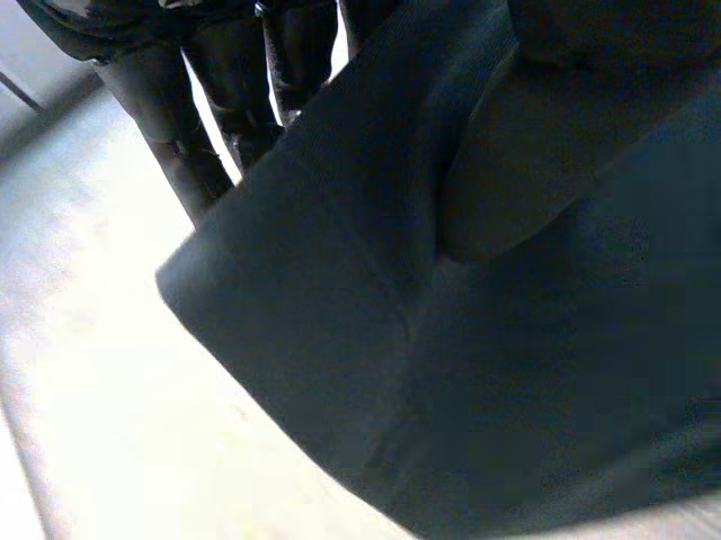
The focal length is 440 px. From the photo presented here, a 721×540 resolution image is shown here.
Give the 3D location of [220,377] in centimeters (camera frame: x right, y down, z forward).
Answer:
(-20.8, 15.3, 64.8)

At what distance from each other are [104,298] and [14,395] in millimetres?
215

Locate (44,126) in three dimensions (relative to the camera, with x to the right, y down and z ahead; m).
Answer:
(-0.918, -0.428, 1.269)

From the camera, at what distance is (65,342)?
78.4 centimetres

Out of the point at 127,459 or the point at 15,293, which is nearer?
the point at 127,459

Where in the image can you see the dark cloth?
(450,338)

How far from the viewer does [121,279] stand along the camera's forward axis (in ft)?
2.709

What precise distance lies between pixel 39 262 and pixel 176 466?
613mm

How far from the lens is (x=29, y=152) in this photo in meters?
1.216

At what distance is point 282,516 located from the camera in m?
0.516

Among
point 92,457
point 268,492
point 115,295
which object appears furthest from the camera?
point 115,295

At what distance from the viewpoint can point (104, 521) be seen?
58.8 centimetres

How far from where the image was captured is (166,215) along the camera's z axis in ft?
2.913

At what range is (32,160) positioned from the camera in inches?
46.79

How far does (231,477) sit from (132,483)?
15.9 centimetres

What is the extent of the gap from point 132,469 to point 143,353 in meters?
0.183

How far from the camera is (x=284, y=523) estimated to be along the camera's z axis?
0.512 m

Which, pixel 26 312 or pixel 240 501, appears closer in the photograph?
pixel 240 501
